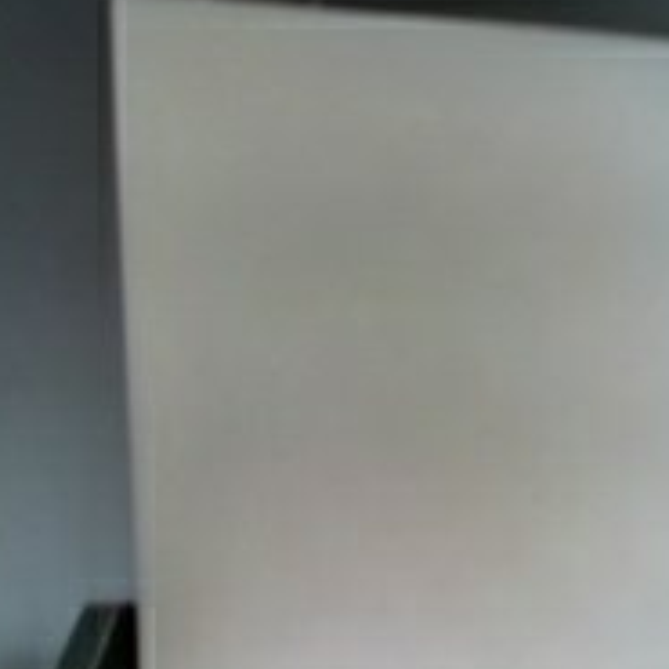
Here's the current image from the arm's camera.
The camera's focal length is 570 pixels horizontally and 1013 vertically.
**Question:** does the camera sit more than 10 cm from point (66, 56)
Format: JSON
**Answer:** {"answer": true}

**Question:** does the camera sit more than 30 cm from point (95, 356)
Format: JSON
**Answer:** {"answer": false}

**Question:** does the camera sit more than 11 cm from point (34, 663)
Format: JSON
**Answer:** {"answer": true}

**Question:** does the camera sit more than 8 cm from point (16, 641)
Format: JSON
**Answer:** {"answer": true}

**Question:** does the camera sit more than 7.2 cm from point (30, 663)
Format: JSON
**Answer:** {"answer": true}

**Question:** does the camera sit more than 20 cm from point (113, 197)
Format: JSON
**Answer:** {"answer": false}

